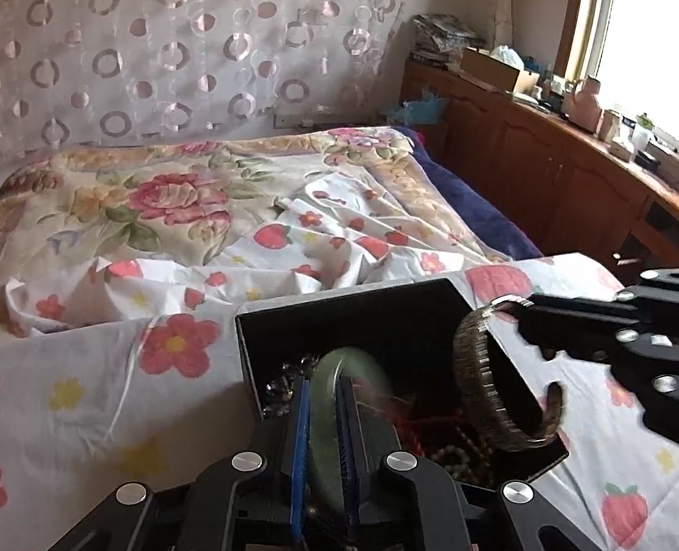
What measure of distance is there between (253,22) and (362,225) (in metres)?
1.37

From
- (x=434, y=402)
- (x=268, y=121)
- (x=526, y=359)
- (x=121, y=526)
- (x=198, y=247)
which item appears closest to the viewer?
(x=121, y=526)

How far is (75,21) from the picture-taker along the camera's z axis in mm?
1083

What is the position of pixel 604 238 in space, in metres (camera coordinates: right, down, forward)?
(0.967, -0.149, 1.115)

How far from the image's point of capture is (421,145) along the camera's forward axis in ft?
4.28

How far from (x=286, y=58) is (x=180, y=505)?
1999mm

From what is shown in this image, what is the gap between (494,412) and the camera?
11.0cm

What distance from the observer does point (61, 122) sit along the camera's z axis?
1352 mm

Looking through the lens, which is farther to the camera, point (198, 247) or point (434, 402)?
point (198, 247)

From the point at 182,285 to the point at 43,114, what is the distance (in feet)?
5.25

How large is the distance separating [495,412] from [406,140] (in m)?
1.27

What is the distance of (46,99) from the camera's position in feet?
4.07

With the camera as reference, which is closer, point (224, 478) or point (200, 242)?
point (224, 478)

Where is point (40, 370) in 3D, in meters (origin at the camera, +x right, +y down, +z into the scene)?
(-0.203, 0.062, 0.189)

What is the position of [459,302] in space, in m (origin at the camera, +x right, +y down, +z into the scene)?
(0.071, 0.015, 0.213)

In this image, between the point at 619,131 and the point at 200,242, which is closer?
the point at 200,242

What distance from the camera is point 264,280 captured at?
643mm

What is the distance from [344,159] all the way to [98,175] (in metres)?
0.75

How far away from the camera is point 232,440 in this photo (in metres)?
0.19

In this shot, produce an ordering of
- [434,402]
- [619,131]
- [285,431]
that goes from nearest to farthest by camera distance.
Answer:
[285,431] → [434,402] → [619,131]

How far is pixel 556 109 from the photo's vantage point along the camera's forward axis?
143.4 cm

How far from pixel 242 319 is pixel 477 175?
171.2cm

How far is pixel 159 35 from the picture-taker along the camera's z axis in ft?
4.38
